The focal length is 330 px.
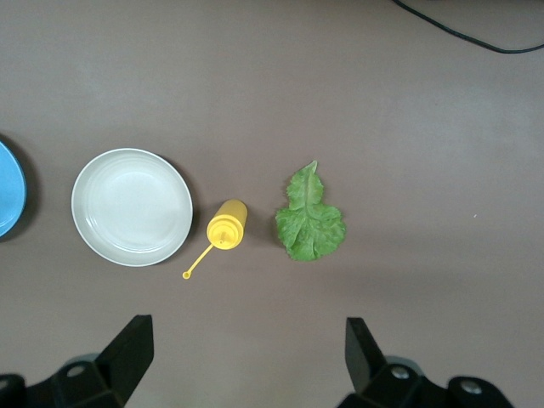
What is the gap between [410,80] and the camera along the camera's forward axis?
53.5cm

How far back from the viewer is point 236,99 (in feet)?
1.756

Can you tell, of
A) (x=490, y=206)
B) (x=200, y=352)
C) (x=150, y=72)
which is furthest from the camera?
(x=200, y=352)

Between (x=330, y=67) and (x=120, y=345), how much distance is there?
20.22 inches

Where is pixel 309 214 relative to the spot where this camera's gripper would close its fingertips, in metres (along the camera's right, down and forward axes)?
(0.070, -0.044, 0.390)

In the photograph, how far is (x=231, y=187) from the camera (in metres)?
0.561

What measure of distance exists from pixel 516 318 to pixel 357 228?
355 millimetres

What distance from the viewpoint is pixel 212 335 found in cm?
60.9

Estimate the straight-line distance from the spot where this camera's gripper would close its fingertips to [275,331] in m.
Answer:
0.479

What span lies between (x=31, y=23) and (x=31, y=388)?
61.1 cm

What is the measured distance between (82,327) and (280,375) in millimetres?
380

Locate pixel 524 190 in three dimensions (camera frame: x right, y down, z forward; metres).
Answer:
(0.438, -0.025, 0.570)

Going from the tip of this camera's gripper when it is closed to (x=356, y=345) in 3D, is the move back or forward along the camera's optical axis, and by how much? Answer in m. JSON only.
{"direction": "back", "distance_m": 0.037}

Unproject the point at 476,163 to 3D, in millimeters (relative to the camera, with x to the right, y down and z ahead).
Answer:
(347, -72, 560)

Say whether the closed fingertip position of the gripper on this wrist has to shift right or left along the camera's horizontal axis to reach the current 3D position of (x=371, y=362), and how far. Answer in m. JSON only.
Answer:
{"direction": "right", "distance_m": 0.045}

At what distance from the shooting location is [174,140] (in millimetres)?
546

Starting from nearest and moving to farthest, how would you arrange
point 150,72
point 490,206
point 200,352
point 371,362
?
point 371,362 < point 150,72 < point 490,206 < point 200,352

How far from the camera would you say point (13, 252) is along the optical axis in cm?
57.6

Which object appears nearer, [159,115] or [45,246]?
[159,115]

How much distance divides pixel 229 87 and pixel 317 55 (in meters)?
0.150

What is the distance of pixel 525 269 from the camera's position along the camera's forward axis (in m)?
0.595

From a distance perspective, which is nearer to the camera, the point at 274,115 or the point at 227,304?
the point at 274,115

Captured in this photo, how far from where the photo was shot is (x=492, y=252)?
0.588m

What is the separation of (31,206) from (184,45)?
0.381 metres

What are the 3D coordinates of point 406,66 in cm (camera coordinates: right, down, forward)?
(21.6, -22.6, 53.2)

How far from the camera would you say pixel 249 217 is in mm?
570

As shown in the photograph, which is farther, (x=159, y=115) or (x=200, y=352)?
(x=200, y=352)
